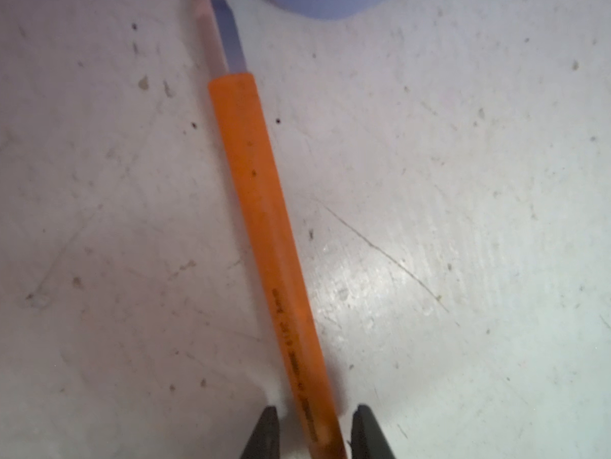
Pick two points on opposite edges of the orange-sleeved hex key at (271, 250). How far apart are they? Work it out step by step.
Actual size ≈ 1.0 cm
Opposite edges: (253, 255), (295, 244)
Size in pixels = √((295 - 253)² + (255 - 244)²) = 43 px
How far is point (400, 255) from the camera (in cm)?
9.8
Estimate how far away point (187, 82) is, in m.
0.076
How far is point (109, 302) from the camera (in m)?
0.082
